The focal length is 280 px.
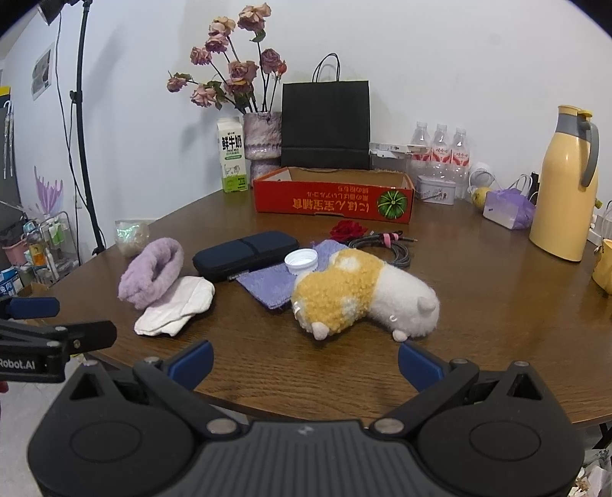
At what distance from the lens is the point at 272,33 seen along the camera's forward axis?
679mm

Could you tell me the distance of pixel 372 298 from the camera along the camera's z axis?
247 millimetres

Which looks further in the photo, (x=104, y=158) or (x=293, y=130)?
(x=104, y=158)

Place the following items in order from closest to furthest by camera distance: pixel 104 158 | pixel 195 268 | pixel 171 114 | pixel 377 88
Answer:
pixel 195 268 → pixel 377 88 → pixel 171 114 → pixel 104 158

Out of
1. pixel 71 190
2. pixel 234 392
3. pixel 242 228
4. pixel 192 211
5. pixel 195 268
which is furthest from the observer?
pixel 71 190

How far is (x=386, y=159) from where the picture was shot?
719mm

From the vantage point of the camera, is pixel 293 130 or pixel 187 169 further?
pixel 187 169

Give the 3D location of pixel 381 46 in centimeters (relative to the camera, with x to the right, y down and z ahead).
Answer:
(22.8, -69.7, 63.2)

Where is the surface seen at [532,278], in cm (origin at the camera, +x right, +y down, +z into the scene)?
(34.5, 0.5, 33.5)

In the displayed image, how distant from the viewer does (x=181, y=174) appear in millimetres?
1013

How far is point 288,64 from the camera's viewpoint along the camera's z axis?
2.390 feet

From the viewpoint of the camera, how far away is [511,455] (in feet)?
0.12

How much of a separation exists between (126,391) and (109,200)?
1532mm

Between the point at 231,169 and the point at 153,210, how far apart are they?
1.916 feet

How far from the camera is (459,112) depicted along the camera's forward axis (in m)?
0.67

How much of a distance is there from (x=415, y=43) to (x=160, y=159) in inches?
41.24

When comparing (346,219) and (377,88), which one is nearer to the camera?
(346,219)

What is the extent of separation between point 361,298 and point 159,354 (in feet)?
0.62

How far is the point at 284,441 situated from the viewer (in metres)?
0.05

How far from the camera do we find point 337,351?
9.29 inches

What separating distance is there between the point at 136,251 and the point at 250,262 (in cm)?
22.0

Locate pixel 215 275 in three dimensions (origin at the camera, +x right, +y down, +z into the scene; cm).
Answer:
(-10.9, 0.0, 33.0)

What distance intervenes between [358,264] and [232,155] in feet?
2.21
